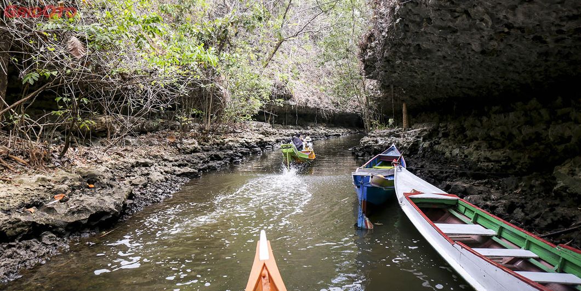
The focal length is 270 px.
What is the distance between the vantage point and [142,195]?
23.9ft

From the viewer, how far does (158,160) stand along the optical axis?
9.96 m

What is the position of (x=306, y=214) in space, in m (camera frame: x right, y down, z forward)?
(0.38, 1.63, 6.45)

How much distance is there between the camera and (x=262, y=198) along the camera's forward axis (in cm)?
777

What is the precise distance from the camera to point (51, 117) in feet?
29.9

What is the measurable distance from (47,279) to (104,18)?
4824mm

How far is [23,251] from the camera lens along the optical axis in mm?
4043

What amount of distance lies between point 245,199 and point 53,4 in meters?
5.80

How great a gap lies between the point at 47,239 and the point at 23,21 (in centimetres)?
367

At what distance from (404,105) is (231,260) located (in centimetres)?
1234

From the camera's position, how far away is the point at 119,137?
29.4 feet

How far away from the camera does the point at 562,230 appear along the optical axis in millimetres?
3977

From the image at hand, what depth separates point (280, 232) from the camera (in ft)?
18.0

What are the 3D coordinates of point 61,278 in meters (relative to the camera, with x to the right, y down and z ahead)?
(-3.14, 1.82, 3.75)

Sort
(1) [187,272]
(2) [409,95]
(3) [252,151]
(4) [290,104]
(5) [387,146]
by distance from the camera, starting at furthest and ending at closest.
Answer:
(4) [290,104], (3) [252,151], (5) [387,146], (2) [409,95], (1) [187,272]

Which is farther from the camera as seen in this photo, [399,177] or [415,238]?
[399,177]

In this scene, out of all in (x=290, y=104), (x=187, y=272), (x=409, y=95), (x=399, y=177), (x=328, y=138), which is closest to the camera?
(x=187, y=272)

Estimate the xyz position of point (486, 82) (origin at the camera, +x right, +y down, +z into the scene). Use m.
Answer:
(5.58, -1.80, 7.77)

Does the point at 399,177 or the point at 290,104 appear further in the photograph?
the point at 290,104

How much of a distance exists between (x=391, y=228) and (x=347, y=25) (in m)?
12.7

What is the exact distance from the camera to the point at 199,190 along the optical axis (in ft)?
28.5

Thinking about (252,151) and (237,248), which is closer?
(237,248)

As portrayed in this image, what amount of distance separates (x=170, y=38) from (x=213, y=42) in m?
3.02
